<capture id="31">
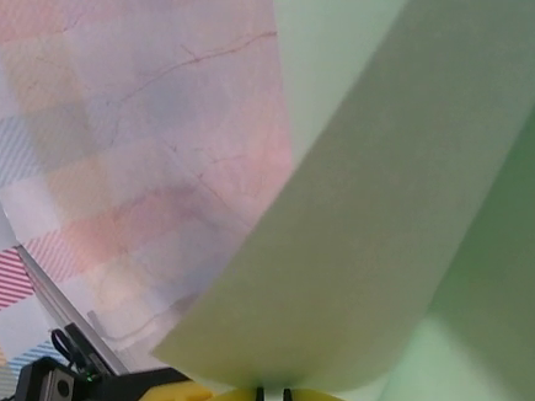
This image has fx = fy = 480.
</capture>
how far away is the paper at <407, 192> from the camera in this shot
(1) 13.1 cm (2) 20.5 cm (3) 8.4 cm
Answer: 3
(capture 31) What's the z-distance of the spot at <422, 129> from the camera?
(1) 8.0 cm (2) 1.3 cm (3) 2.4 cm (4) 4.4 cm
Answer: 1
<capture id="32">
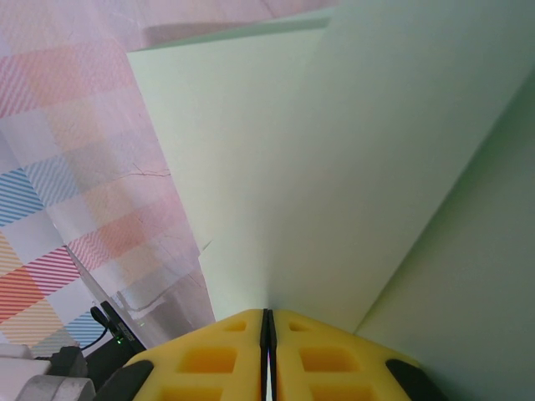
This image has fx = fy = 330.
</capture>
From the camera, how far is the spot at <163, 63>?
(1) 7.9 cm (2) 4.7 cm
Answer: 1
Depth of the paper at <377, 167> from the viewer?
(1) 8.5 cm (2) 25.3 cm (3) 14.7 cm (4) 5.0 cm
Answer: 4
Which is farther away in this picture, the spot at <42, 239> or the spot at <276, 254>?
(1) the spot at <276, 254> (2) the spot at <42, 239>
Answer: 2
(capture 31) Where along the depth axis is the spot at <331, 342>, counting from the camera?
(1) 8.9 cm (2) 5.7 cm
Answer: 1
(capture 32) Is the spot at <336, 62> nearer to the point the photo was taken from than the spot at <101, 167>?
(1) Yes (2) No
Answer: 1
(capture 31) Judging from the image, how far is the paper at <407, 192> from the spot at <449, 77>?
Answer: 2.0 cm
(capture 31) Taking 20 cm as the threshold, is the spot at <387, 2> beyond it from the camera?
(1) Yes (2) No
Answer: 2
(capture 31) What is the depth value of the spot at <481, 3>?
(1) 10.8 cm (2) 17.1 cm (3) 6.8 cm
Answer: 3
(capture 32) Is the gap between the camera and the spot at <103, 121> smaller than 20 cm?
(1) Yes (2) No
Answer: 1
